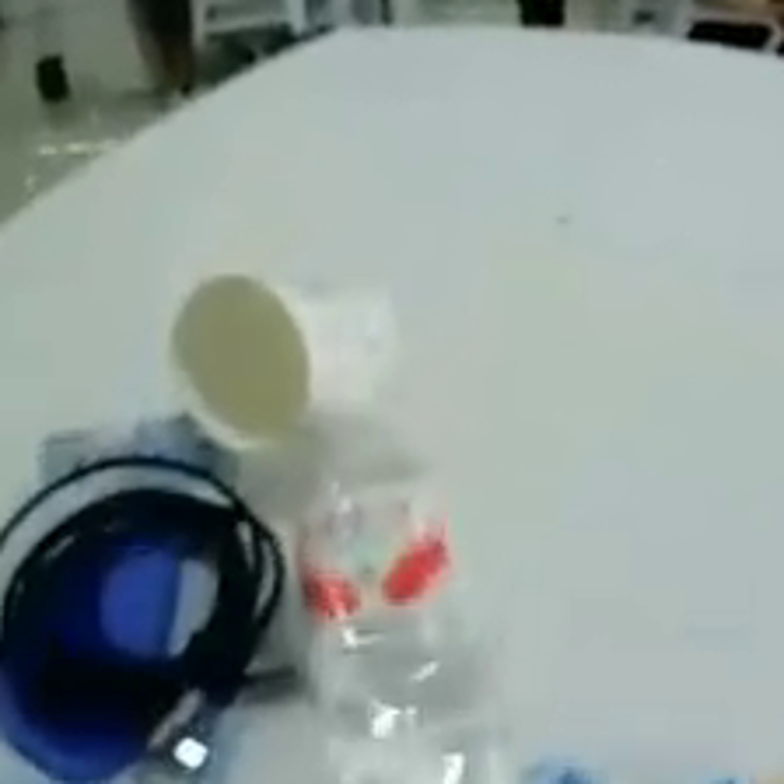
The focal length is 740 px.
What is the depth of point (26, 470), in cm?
35.4
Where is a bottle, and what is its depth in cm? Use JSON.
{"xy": [393, 663], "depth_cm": 19.8}
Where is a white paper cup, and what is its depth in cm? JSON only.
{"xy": [271, 358], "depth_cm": 27.4}
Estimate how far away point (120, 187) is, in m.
0.627
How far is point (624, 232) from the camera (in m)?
0.423
